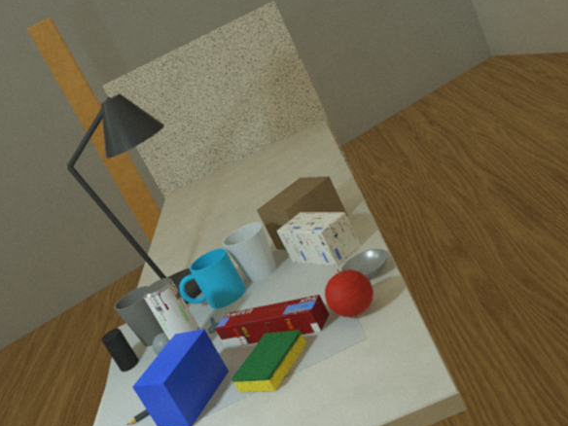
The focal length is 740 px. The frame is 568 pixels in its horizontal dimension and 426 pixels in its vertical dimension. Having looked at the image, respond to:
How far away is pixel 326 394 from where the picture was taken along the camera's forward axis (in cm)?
96.9

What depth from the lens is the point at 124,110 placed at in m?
1.35

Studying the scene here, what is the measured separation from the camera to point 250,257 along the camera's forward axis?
1.36 metres

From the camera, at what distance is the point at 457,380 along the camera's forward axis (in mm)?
2097

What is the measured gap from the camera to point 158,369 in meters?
1.06

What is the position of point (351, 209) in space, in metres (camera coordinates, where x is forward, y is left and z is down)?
(1.506, -0.137, -0.007)

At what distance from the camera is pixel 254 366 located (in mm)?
1062

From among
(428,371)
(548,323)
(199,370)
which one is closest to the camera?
(428,371)

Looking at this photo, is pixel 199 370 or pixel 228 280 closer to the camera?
pixel 199 370

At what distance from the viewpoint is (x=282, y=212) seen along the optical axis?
1.40 metres

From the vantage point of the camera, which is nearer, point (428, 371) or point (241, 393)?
point (428, 371)

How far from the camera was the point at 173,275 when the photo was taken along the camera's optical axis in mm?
1570

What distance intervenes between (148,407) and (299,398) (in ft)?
0.74

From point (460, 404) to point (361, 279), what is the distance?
275 millimetres

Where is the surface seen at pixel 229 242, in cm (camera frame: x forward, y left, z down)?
(141.0, 10.5, 5.7)

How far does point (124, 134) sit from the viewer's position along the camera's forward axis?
1.34 metres

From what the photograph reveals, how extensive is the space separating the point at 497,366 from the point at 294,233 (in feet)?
3.33

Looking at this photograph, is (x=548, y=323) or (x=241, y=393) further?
(x=548, y=323)

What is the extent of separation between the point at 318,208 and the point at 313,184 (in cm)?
5.0

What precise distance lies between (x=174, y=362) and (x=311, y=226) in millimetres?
384

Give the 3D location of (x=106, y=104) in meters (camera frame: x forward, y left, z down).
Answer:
(1.350, 0.324, -0.198)

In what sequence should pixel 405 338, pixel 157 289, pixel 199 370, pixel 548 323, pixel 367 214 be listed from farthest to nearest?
pixel 548 323
pixel 367 214
pixel 157 289
pixel 199 370
pixel 405 338

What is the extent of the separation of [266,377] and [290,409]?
66mm
